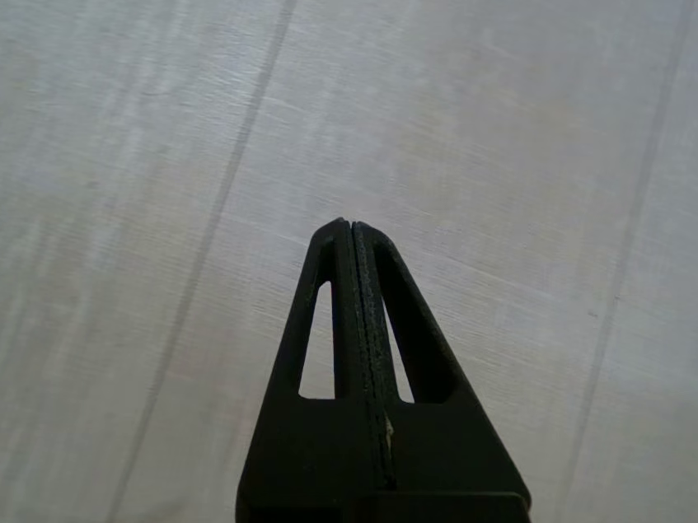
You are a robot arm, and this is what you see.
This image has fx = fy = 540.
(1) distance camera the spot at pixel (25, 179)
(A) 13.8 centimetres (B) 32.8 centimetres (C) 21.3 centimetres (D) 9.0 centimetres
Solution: C
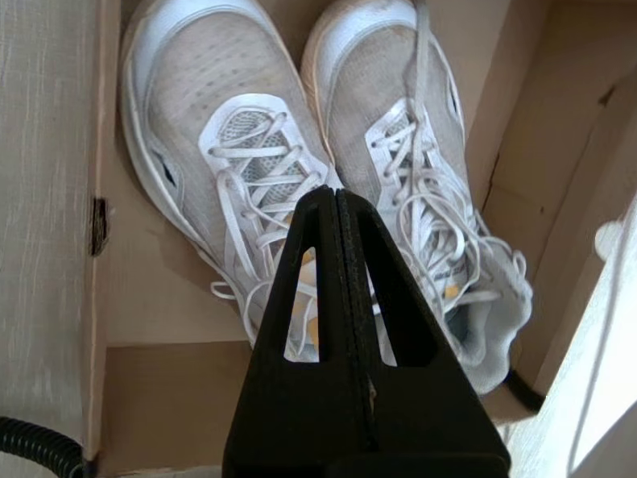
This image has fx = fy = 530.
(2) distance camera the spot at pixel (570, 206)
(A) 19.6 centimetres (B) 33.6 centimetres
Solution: B
